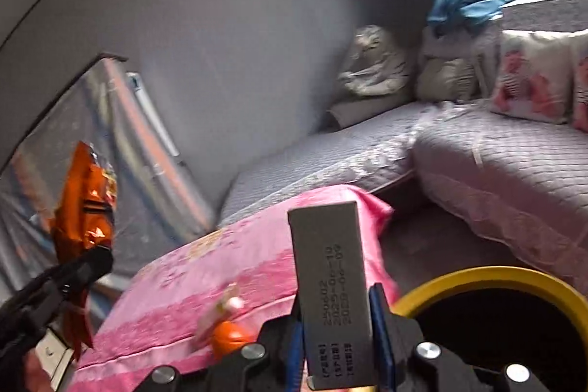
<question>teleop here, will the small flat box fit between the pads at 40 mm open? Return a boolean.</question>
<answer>true</answer>
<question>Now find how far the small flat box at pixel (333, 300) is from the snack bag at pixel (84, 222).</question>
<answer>160 mm</answer>
